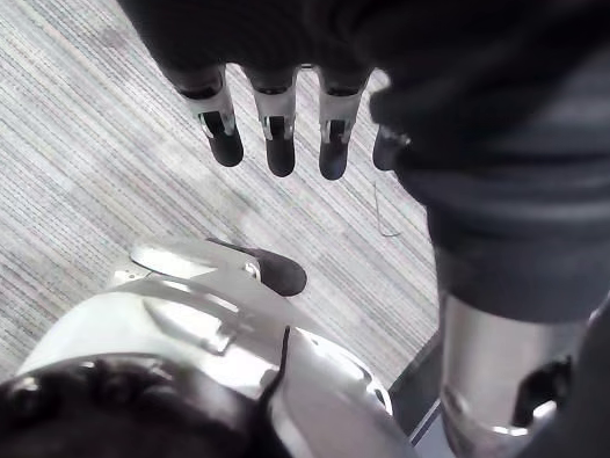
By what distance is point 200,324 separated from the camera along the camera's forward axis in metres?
0.147

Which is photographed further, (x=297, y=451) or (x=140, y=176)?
(x=140, y=176)

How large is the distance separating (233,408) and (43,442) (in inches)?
1.72

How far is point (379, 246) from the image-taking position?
0.591 m

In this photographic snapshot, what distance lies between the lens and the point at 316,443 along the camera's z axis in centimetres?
9.6

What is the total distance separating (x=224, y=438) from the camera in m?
0.090

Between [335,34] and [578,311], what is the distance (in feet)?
0.239

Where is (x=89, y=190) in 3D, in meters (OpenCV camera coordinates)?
(-0.313, -0.055, 0.536)

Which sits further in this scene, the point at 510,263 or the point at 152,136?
the point at 152,136

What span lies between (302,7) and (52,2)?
649 mm

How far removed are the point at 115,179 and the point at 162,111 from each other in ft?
0.402

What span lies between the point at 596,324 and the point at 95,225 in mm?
786

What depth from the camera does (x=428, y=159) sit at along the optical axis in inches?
2.67

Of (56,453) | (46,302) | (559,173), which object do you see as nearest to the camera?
(559,173)

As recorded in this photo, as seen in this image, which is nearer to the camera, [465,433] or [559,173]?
[559,173]

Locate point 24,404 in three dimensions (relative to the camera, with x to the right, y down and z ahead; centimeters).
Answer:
(-6.7, 4.2, 8.5)

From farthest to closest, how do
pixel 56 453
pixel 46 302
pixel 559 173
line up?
pixel 46 302, pixel 56 453, pixel 559 173

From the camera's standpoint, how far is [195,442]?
0.087 meters

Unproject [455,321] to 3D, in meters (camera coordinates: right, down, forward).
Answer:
(0.035, 0.022, 0.080)

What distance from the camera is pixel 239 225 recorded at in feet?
1.847

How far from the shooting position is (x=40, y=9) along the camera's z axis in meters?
0.534

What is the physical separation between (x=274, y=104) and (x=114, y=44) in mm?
527

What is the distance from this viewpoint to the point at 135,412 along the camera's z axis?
89 mm
